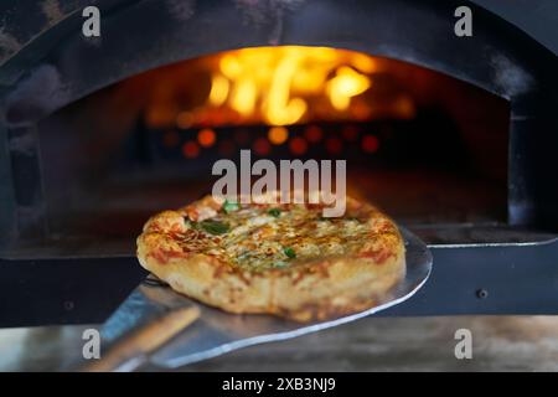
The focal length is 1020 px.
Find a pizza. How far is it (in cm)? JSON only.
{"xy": [277, 256], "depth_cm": 103.4}
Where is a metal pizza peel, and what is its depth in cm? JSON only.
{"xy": [212, 328], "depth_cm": 93.6}
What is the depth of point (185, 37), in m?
1.211
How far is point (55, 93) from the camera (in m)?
1.238
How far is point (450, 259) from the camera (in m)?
1.211
